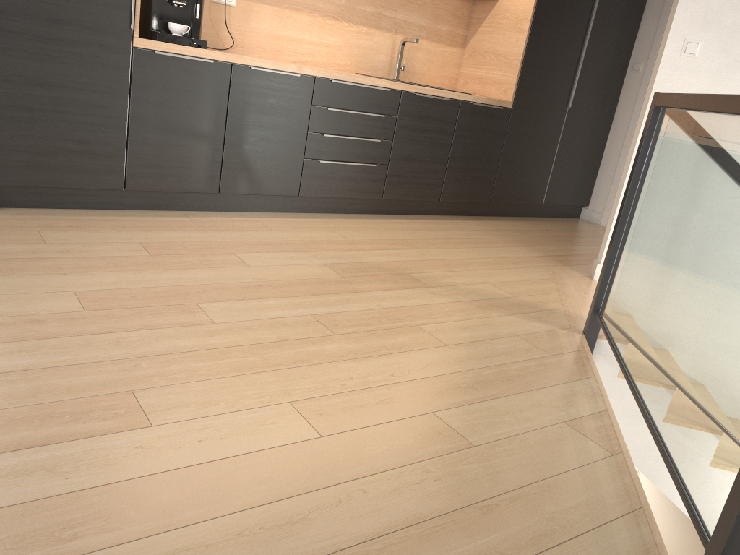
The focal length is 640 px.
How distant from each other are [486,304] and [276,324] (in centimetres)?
105

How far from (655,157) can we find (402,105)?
1.98 meters

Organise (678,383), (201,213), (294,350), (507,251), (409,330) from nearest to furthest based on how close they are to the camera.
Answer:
(678,383)
(294,350)
(409,330)
(201,213)
(507,251)

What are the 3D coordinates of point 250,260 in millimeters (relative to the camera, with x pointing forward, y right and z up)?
(2883, -538, 76)

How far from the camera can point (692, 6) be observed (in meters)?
3.15

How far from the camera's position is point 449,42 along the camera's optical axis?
4764mm

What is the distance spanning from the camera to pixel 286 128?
3608mm

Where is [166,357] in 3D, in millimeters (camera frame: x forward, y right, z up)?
(1895, -601, -236)

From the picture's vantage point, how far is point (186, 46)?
124 inches

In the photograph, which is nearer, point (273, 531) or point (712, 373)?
point (273, 531)

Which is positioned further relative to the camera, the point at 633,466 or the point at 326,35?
the point at 326,35

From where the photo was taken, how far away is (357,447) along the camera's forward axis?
162 cm

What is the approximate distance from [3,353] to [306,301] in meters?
1.08

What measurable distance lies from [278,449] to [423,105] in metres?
3.01

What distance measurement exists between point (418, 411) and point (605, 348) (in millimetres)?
1265

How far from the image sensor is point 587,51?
4772mm

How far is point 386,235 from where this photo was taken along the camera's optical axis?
12.3 feet

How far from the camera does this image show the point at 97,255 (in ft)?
8.55

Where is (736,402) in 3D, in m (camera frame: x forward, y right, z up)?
(1.33, 0.76, -0.26)

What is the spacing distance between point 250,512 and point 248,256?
174cm

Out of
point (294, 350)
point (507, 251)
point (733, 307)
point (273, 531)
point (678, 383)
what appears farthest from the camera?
point (507, 251)

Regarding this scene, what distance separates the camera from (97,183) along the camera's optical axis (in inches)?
124

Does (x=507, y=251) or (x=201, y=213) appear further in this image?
(x=507, y=251)
